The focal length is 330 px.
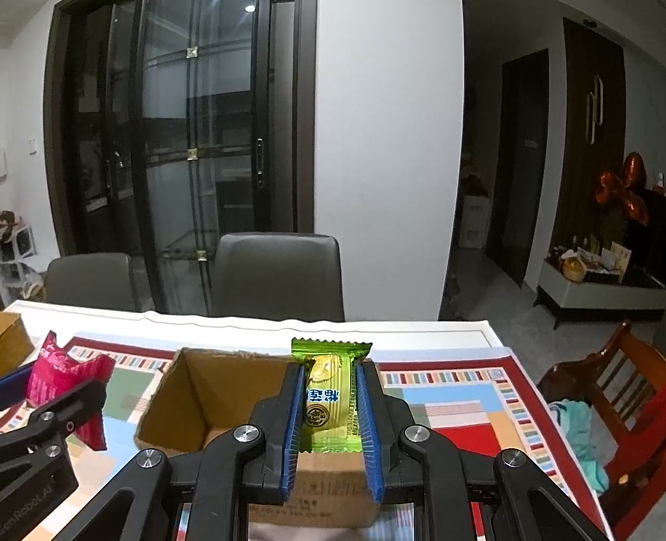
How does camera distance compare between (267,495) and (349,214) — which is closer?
(267,495)

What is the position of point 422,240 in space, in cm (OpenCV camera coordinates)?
(38.0, -12.9, 135.3)

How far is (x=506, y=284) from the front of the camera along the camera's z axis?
2596 mm

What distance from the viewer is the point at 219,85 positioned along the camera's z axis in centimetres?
122.4

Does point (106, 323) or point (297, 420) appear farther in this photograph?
point (106, 323)

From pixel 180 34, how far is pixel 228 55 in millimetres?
308

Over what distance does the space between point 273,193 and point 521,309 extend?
1.99m

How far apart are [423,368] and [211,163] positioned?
128.0 centimetres

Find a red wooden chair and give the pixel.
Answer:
[641,411]

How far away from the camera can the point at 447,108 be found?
1.13 metres

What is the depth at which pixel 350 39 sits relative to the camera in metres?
1.04

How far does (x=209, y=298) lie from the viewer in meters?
1.67

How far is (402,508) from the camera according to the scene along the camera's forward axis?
12.05 inches

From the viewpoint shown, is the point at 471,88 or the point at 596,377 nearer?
the point at 596,377

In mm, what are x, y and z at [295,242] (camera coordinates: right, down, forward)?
(-105, -78, 912)

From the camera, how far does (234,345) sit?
2.003ft

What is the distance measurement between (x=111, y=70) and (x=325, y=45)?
1168 mm

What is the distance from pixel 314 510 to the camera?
252mm

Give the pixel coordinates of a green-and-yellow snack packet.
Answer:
(329, 395)
